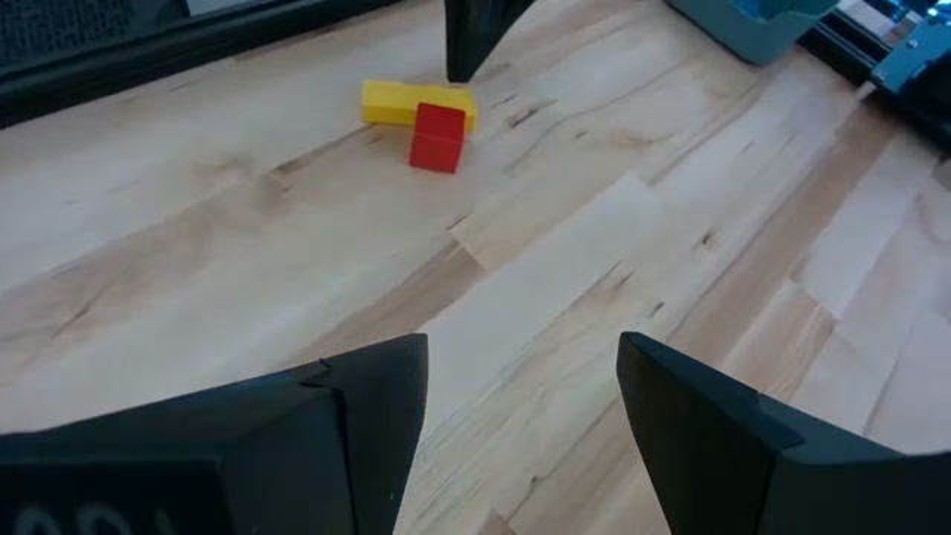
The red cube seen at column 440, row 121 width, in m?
Just about 0.031 m.
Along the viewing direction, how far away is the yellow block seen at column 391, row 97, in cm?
The depth is 31.2 cm.
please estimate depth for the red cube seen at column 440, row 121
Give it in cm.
The red cube seen at column 440, row 121 sits about 29.7 cm away.
